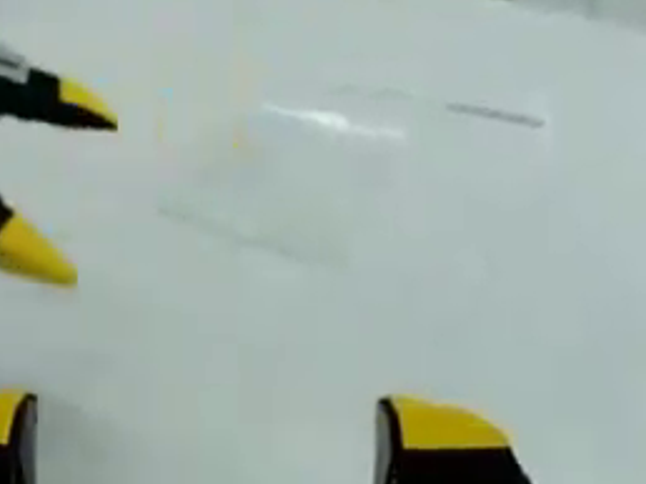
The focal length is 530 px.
Q: Depth to point x=464, y=294, please. (Unit: mm) Just the number.
A: 372
Q: what is distance of point x=166, y=56 to the camera
(Unit: mm) Just the number.
A: 671
Q: Distance of point x=244, y=6 from the lens, in mm? Just the number.
A: 867
Q: Identify whichever of point x=319, y=254 and point x=289, y=367 lies farther from the camera.
A: point x=319, y=254
Q: Estimate the camera's range to point x=41, y=61. (Unit: mm) Just the number.
A: 641
Q: How far does point x=567, y=6 sit from point x=244, y=6, in mm? Just the number.
A: 1883
